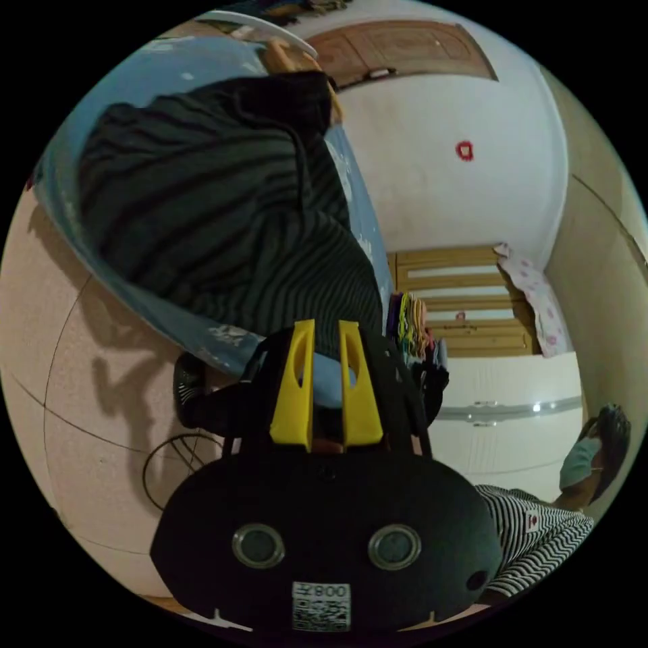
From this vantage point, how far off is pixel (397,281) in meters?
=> 2.85m from the camera.
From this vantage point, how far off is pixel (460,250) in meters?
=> 2.55m from the camera.
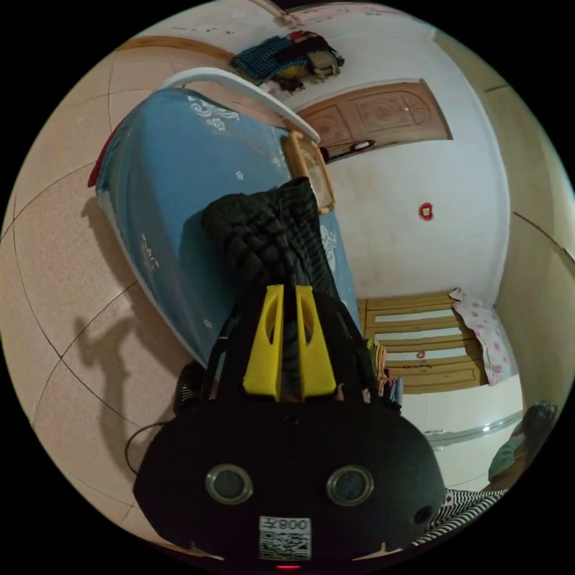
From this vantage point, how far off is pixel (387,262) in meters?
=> 2.75m from the camera.
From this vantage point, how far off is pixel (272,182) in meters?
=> 0.55m from the camera.
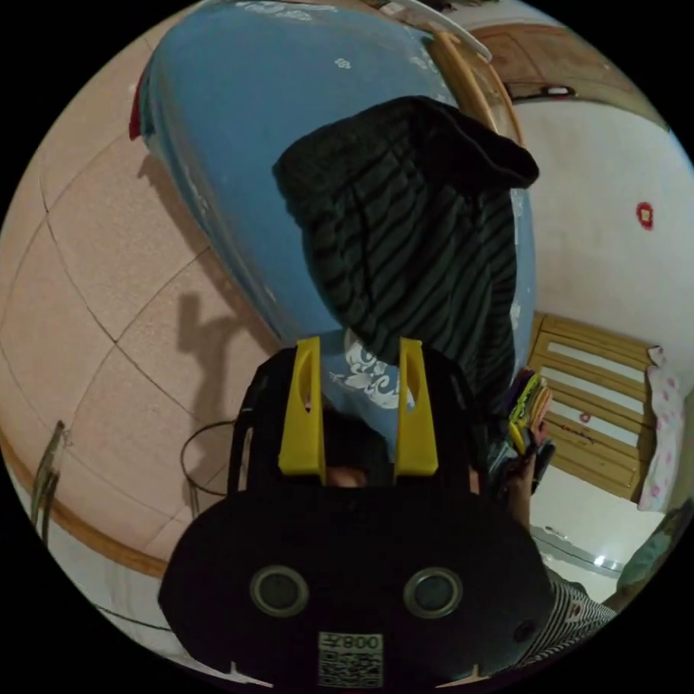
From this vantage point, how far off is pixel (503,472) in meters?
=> 0.83m from the camera.
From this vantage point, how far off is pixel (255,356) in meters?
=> 0.90m from the camera.
